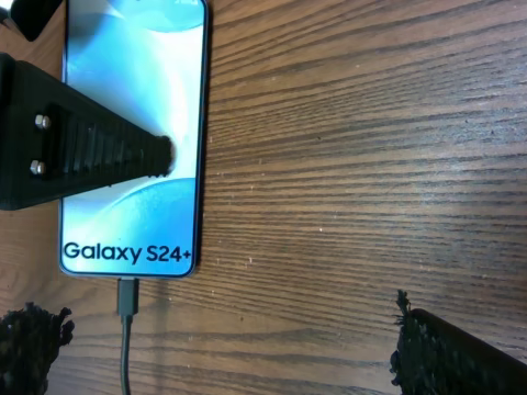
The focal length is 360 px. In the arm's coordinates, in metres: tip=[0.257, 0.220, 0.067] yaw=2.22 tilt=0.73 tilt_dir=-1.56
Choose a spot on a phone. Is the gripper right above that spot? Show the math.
Phone: pixel (136, 48)
Where the gripper would land: (338, 270)
Offset right in the image ≈ -0.106 m
Offset up in the image ≈ 0.114 m
Image right, in the arm's axes = (cos(yaw), sin(yaw)) = (cos(2.22), sin(2.22)) = (-0.605, 0.797)
Image up, in the arm's axes = (-sin(yaw), cos(yaw)) = (-0.797, -0.605)
Move = offset right × image right + offset up × image up = -0.106 × (-0.605, 0.797) + 0.114 × (-0.797, -0.605) = (-0.027, -0.153) m
New position = tip + move = (0.257, 0.220) + (-0.027, -0.153) = (0.230, 0.067) m
Distance to move = √((-0.027)² + (-0.153)²) = 0.155 m
Lined up (within 0.02 m)? 0.155 ≥ 0.02, so no
